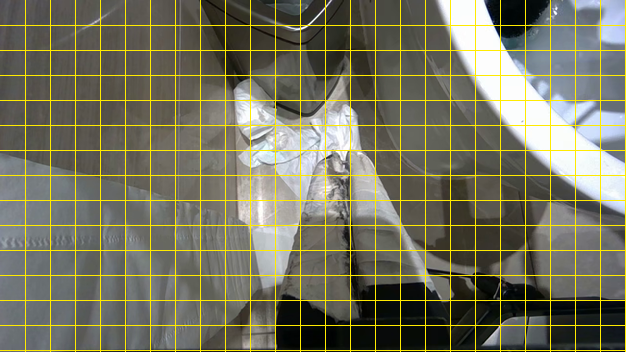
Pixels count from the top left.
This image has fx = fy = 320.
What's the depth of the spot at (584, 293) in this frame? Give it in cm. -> 63.7
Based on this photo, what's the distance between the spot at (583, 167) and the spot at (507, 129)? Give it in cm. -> 6.1
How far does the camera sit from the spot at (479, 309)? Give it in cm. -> 47.9
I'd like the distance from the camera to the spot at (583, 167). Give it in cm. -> 24.1
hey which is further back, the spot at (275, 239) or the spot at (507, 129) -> spot at (275, 239)
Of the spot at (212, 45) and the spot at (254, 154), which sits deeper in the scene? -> spot at (254, 154)
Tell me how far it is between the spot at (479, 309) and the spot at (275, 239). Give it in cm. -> 34.4
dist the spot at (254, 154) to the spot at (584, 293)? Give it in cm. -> 72.0
